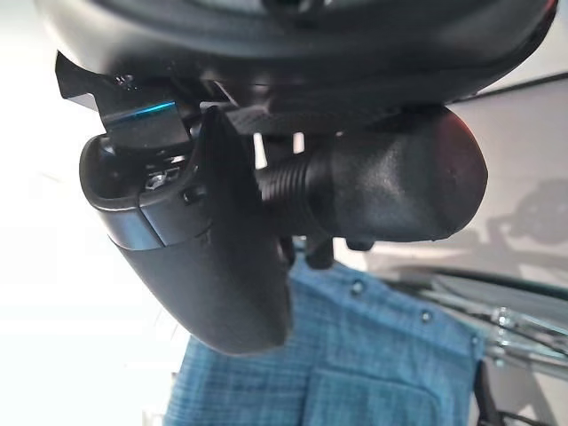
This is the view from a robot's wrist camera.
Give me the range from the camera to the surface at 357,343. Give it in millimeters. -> Around 212 mm
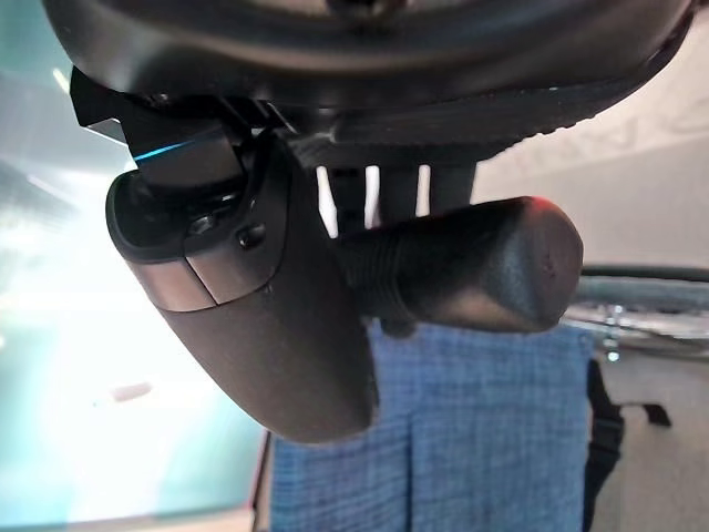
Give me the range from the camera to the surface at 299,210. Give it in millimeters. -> Around 62 mm
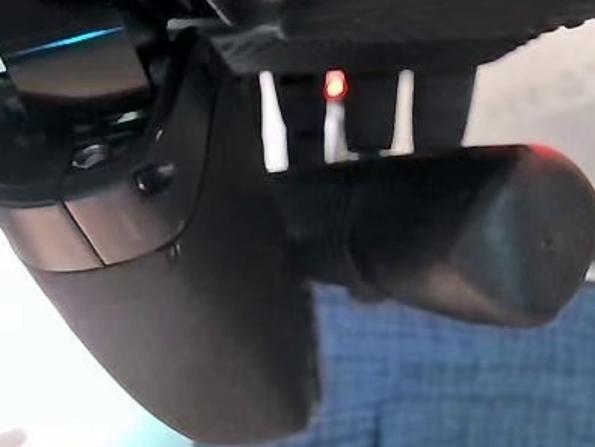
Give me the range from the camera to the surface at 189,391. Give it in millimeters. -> Around 72 mm
